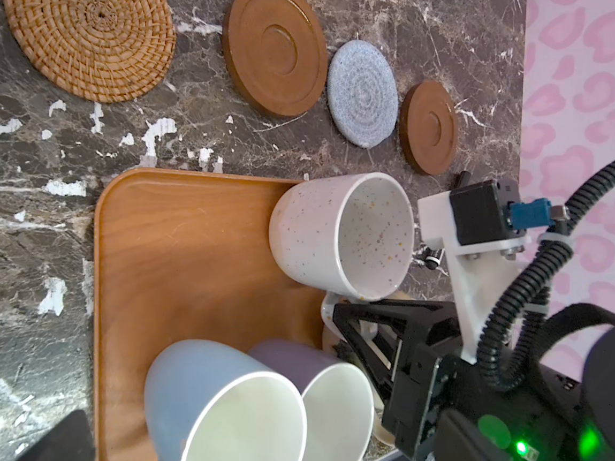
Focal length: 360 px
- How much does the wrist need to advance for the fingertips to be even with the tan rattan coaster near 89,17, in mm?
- 211mm
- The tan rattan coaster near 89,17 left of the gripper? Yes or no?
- yes
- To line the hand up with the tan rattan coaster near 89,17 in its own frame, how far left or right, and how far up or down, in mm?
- 114mm left / 96mm up
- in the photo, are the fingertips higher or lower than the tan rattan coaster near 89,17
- lower
